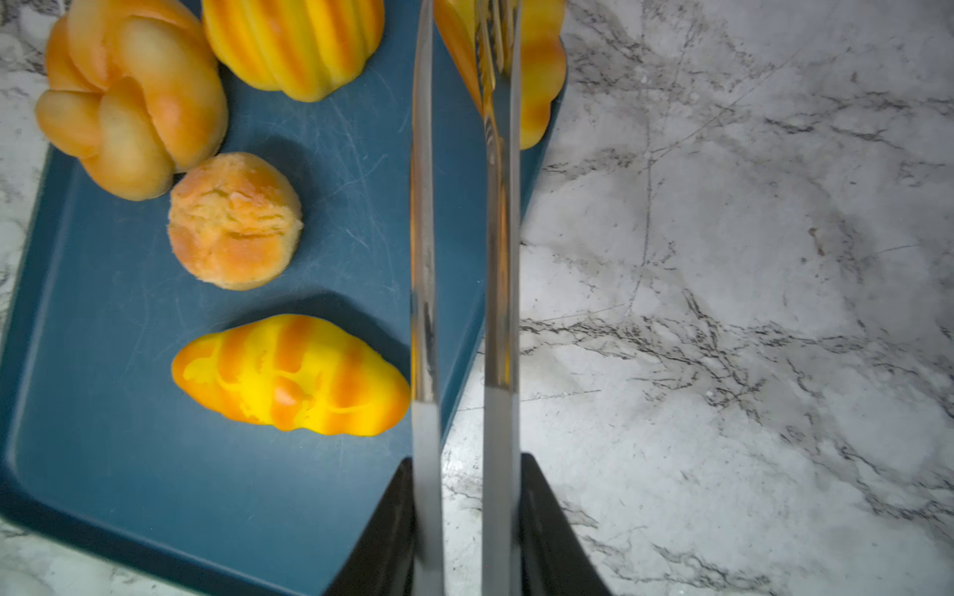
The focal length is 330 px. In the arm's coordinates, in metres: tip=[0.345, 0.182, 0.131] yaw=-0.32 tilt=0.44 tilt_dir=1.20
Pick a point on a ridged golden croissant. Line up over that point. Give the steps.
Ridged golden croissant: pixel (296, 46)
Where the gripper would land: (466, 479)
Offset right in the picture ~ -0.082 m
Offset up in the picture ~ 0.157 m
Picture right, in the arm's axes = (cos(yaw), sin(yaw)) = (cos(-0.32), sin(-0.32)) = (0.949, -0.315)
Picture up, in the arm's axes = (-sin(yaw), cos(yaw)) = (0.315, 0.949)
Move = offset right * picture right + offset up * picture up = -0.082 * (0.949, -0.315) + 0.157 * (0.315, 0.949) = (-0.028, 0.175) m
New position = tip + move = (0.345, 0.182) + (-0.028, 0.175) = (0.317, 0.357) m
Length of the move = sqrt((-0.028)**2 + 0.175**2) = 0.177 m
Lined up before the move (within 0.02 m)? 0.177 >= 0.02, so no
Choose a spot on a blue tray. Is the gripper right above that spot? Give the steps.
Blue tray: pixel (233, 507)
Where the gripper would land: (466, 479)
Offset right in the picture ~ -0.148 m
Offset up in the picture ~ -0.087 m
Picture right, in the arm's axes = (cos(yaw), sin(yaw)) = (cos(-0.32), sin(-0.32)) = (0.949, -0.315)
Picture up, in the arm's axes = (-sin(yaw), cos(yaw)) = (0.315, 0.949)
Move = offset right * picture right + offset up * picture up = -0.148 * (0.949, -0.315) + (-0.087) * (0.315, 0.949) = (-0.168, -0.036) m
New position = tip + move = (0.345, 0.182) + (-0.168, -0.036) = (0.177, 0.146) m
Length of the move = sqrt((-0.168)**2 + (-0.036)**2) = 0.172 m
Lined up (within 0.02 m)? 0.172 >= 0.02, so no
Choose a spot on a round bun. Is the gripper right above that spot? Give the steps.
Round bun: pixel (236, 205)
Where the gripper would land: (466, 479)
Offset right in the picture ~ -0.113 m
Offset up in the picture ~ 0.086 m
Picture right, in the arm's axes = (cos(yaw), sin(yaw)) = (cos(-0.32), sin(-0.32)) = (0.949, -0.315)
Picture up, in the arm's axes = (-sin(yaw), cos(yaw)) = (0.315, 0.949)
Move = offset right * picture right + offset up * picture up = -0.113 * (0.949, -0.315) + 0.086 * (0.315, 0.949) = (-0.080, 0.117) m
New position = tip + move = (0.345, 0.182) + (-0.080, 0.117) = (0.265, 0.299) m
Length of the move = sqrt((-0.080)**2 + 0.117**2) = 0.142 m
Lined up (within 0.02 m)? 0.142 >= 0.02, so no
